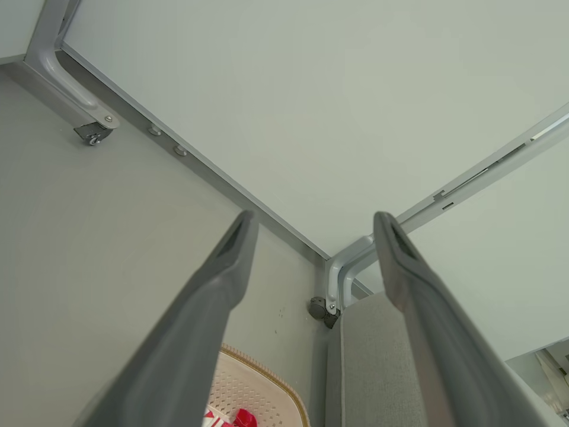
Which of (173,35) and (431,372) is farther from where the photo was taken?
(173,35)

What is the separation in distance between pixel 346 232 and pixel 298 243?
0.631 feet

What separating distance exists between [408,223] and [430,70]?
44.1 centimetres

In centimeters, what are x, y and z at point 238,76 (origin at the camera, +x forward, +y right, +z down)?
(68.4, -10.7, -32.2)

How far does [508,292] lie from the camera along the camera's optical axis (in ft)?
3.238

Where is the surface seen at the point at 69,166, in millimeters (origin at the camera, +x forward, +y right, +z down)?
(621, -443, -98)

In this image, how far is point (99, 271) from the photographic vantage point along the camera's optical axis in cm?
55.0

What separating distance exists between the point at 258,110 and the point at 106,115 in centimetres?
33.9

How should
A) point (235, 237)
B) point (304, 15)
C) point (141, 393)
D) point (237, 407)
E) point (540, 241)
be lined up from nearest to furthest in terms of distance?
point (141, 393) → point (235, 237) → point (237, 407) → point (304, 15) → point (540, 241)

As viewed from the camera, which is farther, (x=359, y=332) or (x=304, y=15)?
(x=359, y=332)

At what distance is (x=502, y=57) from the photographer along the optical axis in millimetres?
581

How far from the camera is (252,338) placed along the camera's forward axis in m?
0.690

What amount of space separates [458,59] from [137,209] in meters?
0.789

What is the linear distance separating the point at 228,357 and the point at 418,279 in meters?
0.455

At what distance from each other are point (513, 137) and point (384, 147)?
32.3cm

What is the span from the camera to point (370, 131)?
72.0cm

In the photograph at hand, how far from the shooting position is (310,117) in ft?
2.359

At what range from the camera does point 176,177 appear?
0.818m

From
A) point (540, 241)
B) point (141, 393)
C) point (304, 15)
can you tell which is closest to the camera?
point (141, 393)

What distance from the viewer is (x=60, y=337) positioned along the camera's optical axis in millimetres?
459

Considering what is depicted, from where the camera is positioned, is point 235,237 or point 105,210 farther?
point 105,210

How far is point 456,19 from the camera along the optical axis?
21.83 inches

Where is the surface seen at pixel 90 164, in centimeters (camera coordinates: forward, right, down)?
(65.8, -42.3, -10.7)
